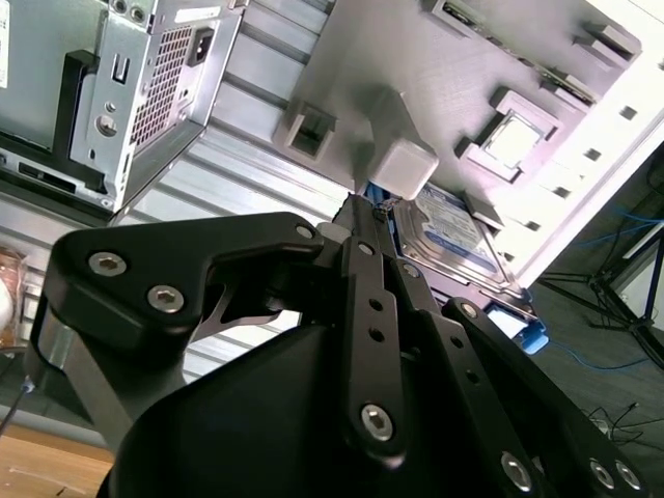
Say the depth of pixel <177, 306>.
7.2 centimeters
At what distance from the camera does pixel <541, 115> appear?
31.8 centimeters
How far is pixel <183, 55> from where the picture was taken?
25.6 centimeters
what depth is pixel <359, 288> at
9.6 centimeters
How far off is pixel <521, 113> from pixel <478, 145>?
3.9 centimeters
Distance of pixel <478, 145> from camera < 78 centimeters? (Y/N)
Y
